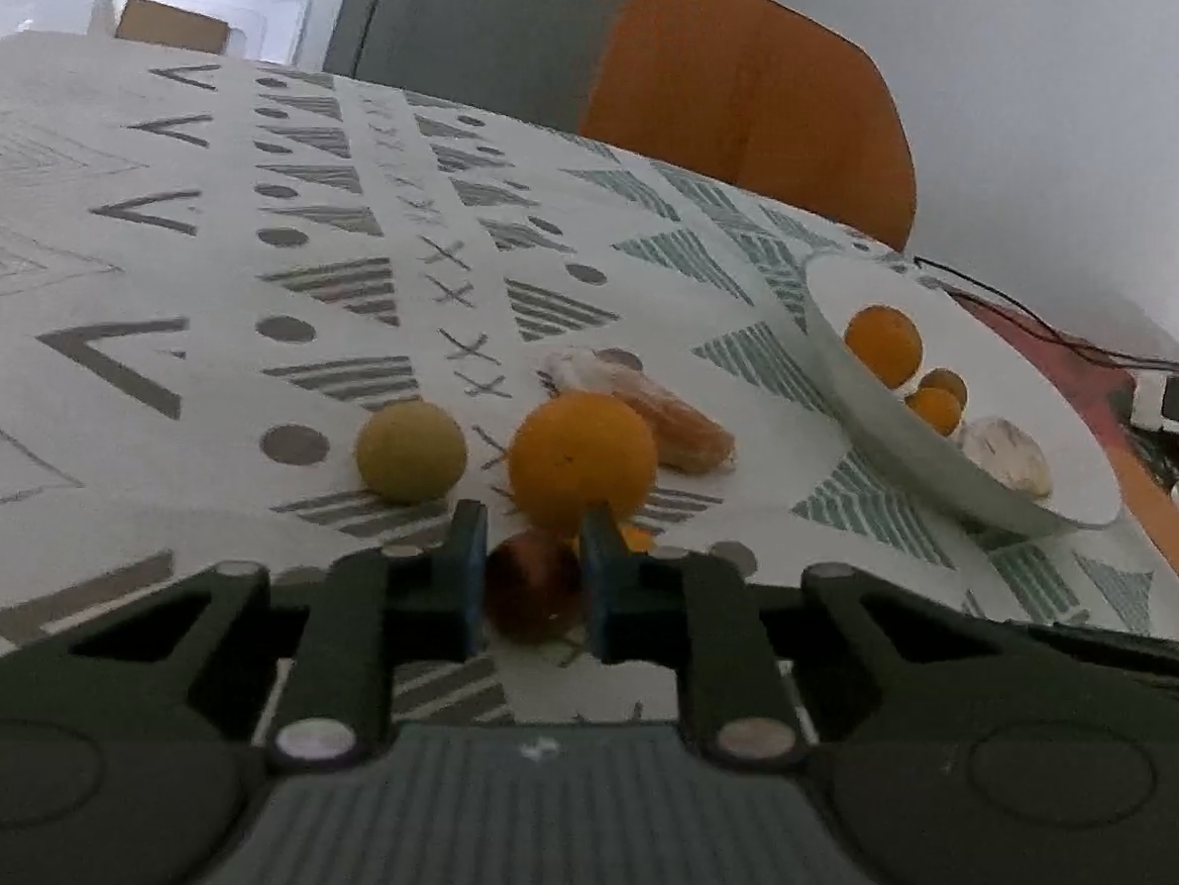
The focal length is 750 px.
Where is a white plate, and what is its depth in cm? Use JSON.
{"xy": [1001, 384], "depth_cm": 37.8}
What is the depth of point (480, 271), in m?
0.289
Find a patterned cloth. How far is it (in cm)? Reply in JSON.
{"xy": [77, 325], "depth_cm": 18.6}
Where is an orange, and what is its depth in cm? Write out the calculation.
Position in the image: (581, 449)
Edges: (510, 483), (652, 436)
Apparent size = √((652 − 510)² + (483 − 436)²) = 150 px
Actual size ≈ 3.9 cm
Distance = focal length × actual size ÷ apparent size = 750 × 3.9 ÷ 150 = 19.5 cm
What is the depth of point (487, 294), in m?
0.282
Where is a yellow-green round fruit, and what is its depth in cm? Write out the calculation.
Position in the image: (407, 449)
Edges: (357, 466), (465, 439)
Apparent size = √((465 − 357)² + (466 − 439)²) = 111 px
Actual size ≈ 2.8 cm
Distance = focal length × actual size ÷ apparent size = 750 × 2.8 ÷ 111 = 18.9 cm
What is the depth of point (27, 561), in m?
0.128
